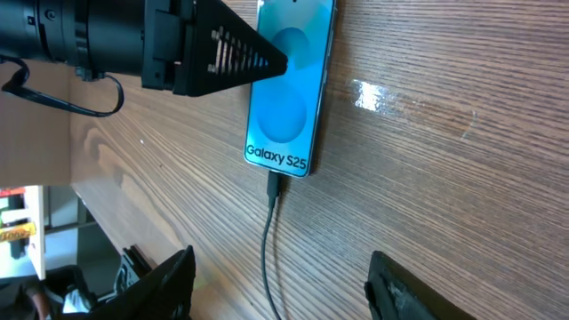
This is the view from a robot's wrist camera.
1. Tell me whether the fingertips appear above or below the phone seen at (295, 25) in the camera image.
below
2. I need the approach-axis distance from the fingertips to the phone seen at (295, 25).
18.0 centimetres
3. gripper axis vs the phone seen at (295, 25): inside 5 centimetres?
no
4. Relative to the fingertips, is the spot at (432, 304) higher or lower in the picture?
lower
